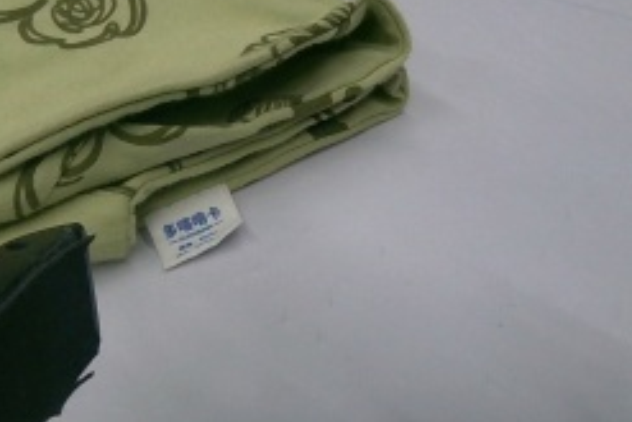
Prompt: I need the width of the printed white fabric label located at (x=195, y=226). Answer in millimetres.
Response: 25 mm

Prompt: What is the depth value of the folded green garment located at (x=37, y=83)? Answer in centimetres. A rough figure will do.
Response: 15 cm

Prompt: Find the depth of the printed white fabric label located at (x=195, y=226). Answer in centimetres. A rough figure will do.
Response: 16 cm

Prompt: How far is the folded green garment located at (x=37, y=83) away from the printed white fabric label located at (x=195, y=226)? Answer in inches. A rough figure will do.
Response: 2 in

